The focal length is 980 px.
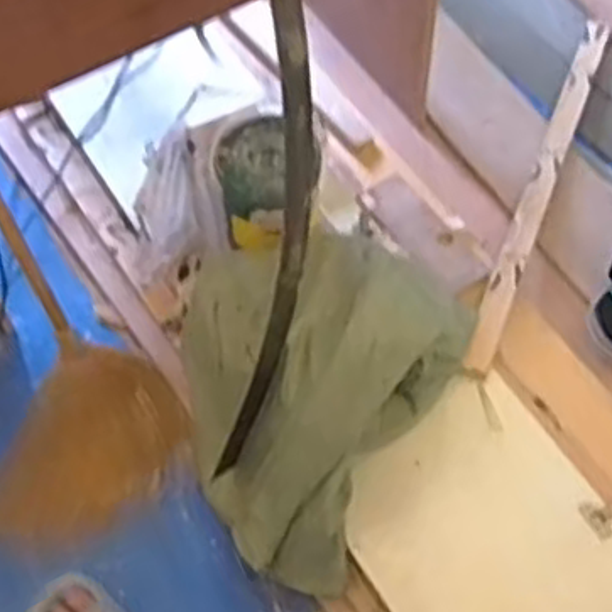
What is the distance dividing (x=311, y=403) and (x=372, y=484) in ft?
0.64

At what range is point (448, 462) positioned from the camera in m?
1.57

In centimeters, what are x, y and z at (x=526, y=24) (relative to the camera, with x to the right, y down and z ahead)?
(52.8, -67.3, 236.8)

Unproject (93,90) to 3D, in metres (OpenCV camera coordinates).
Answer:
(-0.458, -0.464, 2.115)

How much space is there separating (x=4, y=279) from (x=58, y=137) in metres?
0.40

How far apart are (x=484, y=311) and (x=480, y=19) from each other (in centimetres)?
95.2

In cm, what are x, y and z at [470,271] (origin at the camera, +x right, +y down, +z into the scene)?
(30.8, -6.4, 183.3)

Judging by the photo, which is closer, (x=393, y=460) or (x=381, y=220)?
(x=393, y=460)

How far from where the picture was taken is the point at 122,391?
5.749ft

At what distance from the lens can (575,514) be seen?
1530 mm

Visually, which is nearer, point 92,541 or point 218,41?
point 92,541

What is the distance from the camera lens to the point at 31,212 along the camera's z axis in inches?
79.46

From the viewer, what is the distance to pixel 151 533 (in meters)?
1.63

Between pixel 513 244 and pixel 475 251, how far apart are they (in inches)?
2.84

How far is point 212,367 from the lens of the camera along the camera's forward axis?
1.53 m

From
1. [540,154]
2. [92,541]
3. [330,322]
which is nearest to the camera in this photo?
[330,322]

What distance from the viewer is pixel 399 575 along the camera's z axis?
1.48 metres

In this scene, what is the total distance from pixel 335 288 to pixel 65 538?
651 mm

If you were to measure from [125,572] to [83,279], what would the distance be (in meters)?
0.61

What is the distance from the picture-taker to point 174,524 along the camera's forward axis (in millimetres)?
1653

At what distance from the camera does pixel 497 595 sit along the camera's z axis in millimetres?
1483

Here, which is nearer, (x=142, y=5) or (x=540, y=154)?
(x=142, y=5)

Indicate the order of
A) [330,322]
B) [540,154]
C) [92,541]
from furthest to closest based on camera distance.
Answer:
[540,154] → [92,541] → [330,322]
